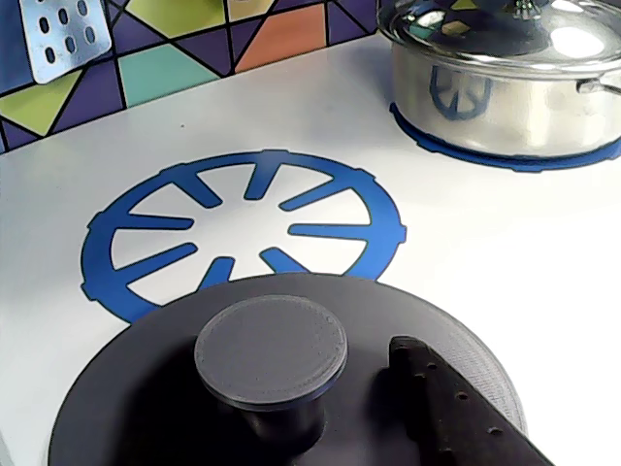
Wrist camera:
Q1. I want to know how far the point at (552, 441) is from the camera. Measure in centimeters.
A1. 12.0

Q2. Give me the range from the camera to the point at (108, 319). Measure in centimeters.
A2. 15.8

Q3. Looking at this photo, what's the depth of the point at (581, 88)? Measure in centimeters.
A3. 19.7

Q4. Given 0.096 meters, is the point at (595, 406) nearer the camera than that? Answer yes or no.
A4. no

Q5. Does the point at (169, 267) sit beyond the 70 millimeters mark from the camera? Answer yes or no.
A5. yes

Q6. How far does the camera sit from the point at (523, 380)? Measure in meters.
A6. 0.134

